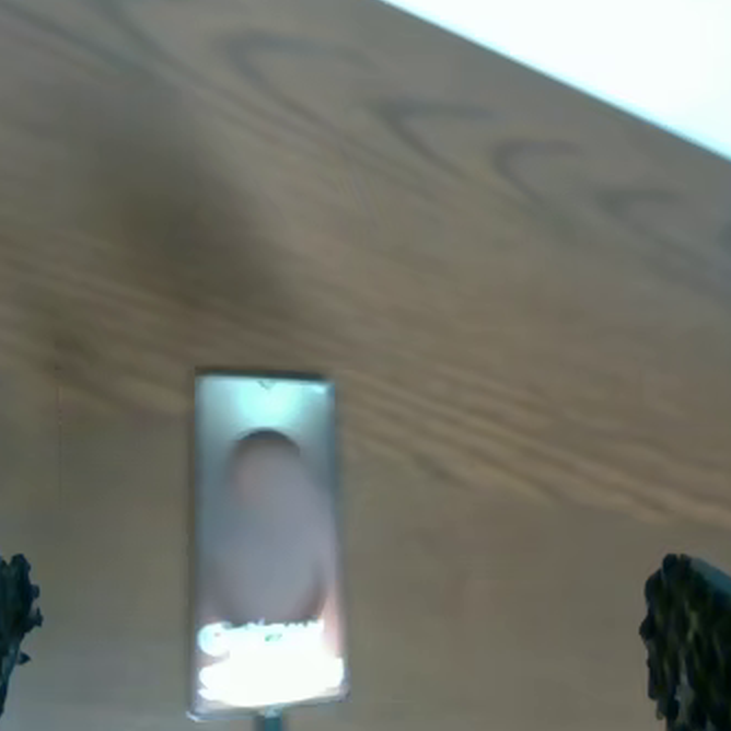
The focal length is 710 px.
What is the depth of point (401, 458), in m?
0.414
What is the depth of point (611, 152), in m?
0.587
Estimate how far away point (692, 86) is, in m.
0.585
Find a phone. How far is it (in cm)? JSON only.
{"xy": [270, 664], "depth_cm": 34.0}
